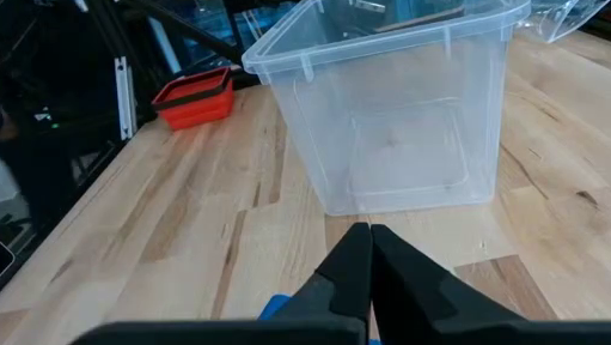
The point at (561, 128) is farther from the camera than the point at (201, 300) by 56 mm.
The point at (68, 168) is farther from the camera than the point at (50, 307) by 272 mm.
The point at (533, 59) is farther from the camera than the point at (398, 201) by 192 mm.
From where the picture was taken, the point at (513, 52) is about 546 mm away.
